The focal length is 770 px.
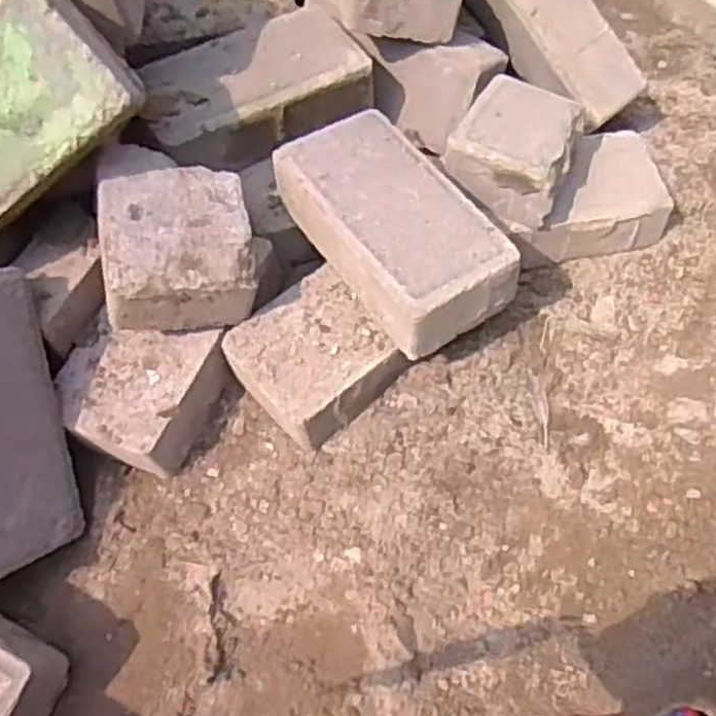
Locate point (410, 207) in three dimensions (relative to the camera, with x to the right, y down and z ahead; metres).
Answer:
(0.043, -0.119, 0.603)

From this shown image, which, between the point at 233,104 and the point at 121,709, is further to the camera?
the point at 233,104

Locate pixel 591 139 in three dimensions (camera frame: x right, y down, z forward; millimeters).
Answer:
(222, -208, 709)

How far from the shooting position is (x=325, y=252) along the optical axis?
64.6cm

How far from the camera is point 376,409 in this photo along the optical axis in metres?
0.642

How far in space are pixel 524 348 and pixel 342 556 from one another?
233 millimetres

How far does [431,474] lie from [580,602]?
14.9cm

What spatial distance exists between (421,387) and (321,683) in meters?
0.235

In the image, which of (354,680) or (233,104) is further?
(233,104)

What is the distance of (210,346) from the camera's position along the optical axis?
0.633 meters

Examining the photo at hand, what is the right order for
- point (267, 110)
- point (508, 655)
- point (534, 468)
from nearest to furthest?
point (508, 655) → point (534, 468) → point (267, 110)

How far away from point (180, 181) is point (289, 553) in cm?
29.9

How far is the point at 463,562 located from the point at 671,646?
0.531 ft

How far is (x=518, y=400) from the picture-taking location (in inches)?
25.43

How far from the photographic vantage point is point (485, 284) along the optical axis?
1.873 ft

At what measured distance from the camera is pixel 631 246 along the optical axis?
700 millimetres

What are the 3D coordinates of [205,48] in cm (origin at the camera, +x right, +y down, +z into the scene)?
(-13.6, -28.0, 70.9)

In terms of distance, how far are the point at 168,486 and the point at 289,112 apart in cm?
33.8

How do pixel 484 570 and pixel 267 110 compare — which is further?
pixel 267 110

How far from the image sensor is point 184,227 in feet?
1.946

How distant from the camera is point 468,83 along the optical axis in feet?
2.315

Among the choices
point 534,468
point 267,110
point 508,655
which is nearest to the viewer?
point 508,655

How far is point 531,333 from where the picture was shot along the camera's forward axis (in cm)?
66.9
